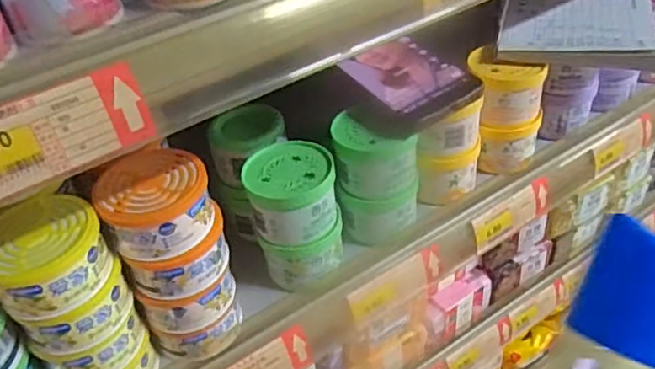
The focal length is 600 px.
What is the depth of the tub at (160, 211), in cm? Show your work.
Opposite edges: (91, 202), (214, 202)
Real size ≈ 7.8 cm
Size in the image = 214 − 91 = 123 px
Depth = focal length × real size ÷ size in the image = 600 × 7.8 ÷ 123 = 38.0 cm
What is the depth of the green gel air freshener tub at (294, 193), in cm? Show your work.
Opposite edges: (288, 140), (288, 246)
Real size ≈ 7.9 cm
Size in the image = 246 − 140 = 106 px
Depth = focal length × real size ÷ size in the image = 600 × 7.9 ÷ 106 = 44.7 cm
